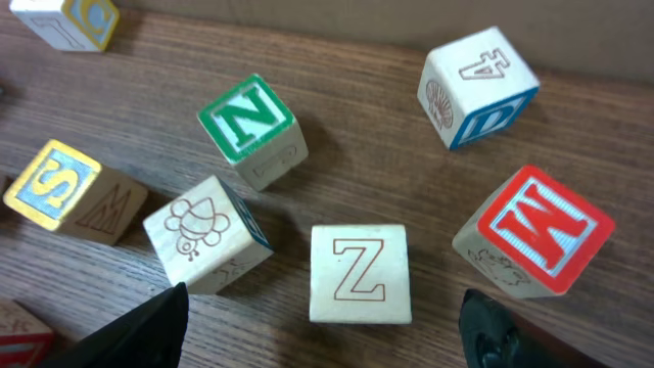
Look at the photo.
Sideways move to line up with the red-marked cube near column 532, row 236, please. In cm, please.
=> 6.4 centimetres right.
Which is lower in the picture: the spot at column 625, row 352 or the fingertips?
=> The spot at column 625, row 352.
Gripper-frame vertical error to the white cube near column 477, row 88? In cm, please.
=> 5.2 centimetres up.
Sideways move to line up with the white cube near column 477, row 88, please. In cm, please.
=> 5.8 centimetres right.
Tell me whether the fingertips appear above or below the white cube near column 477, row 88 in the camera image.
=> Below.
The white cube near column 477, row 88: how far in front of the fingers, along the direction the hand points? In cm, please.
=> ~5.6 centimetres.
